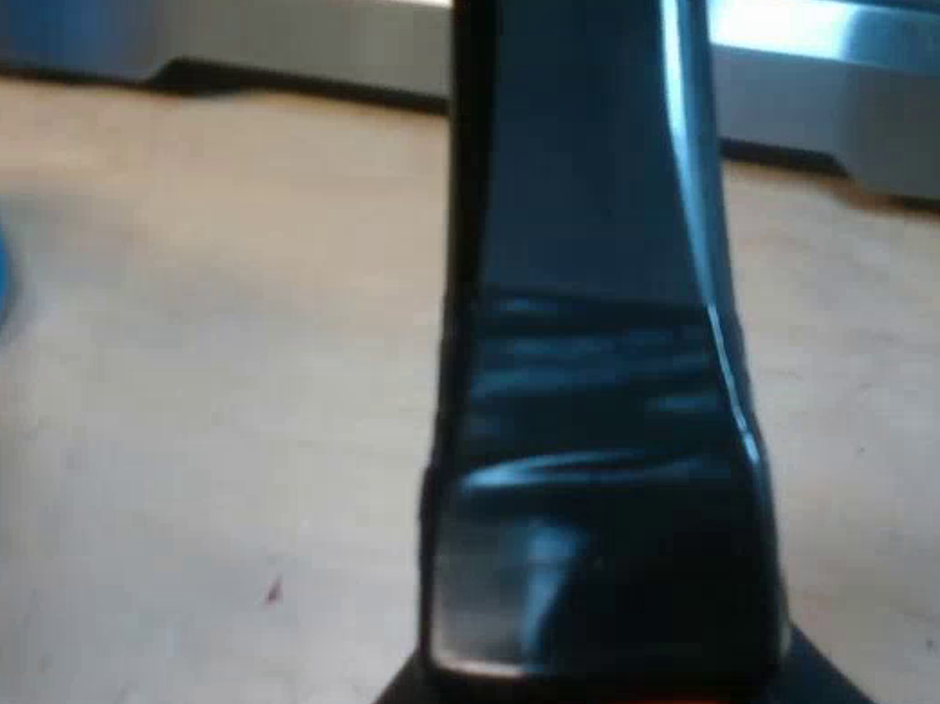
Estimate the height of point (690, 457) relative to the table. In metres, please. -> 0.172
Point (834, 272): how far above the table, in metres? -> 0.000
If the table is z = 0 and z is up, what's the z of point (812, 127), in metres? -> 0.036
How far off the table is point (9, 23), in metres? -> 0.032
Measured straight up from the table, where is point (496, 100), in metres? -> 0.174
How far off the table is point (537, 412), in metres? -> 0.172
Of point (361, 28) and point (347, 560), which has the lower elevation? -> point (347, 560)
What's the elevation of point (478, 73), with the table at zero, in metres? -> 0.173
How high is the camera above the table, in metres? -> 0.249
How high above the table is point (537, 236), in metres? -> 0.173
